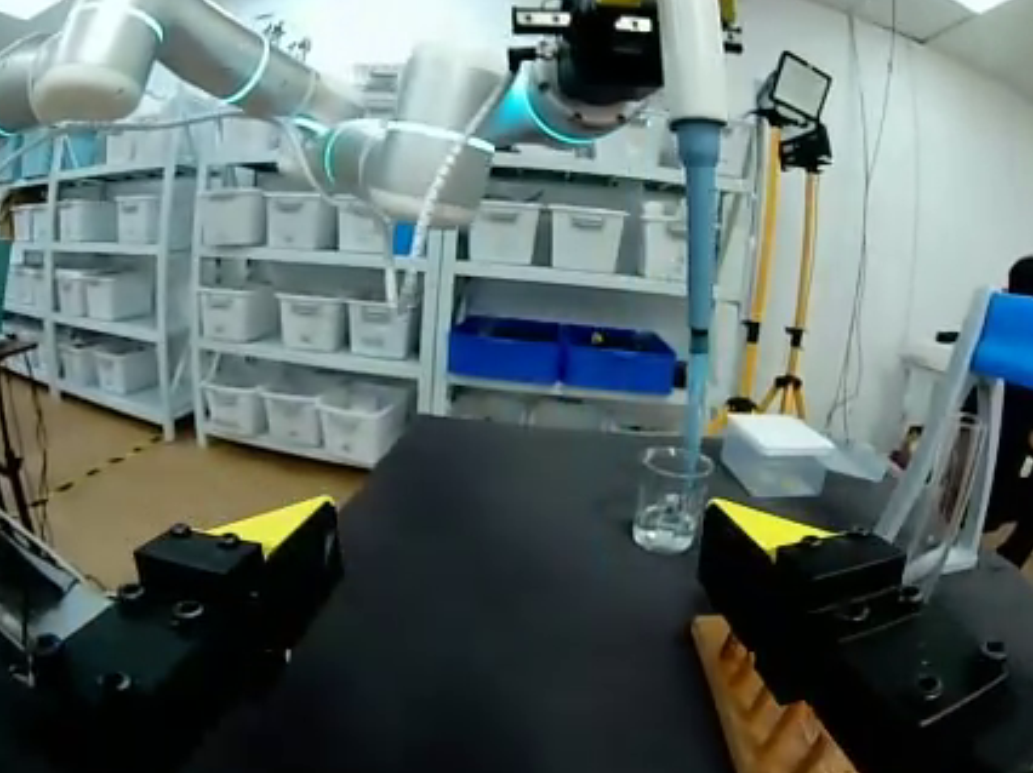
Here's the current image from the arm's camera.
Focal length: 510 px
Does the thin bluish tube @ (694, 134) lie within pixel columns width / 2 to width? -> yes
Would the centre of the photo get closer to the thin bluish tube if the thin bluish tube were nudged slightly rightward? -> no
